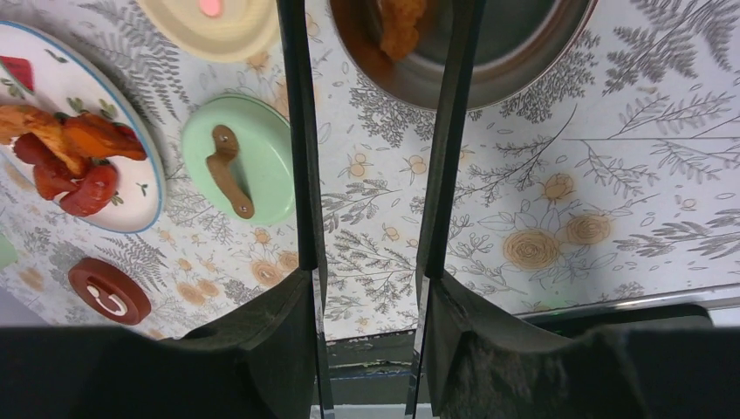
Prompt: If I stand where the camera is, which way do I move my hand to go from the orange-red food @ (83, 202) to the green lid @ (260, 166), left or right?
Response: right

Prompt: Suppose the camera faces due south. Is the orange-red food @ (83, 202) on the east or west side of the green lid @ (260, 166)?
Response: east

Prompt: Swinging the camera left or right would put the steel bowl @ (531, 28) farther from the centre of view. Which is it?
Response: left

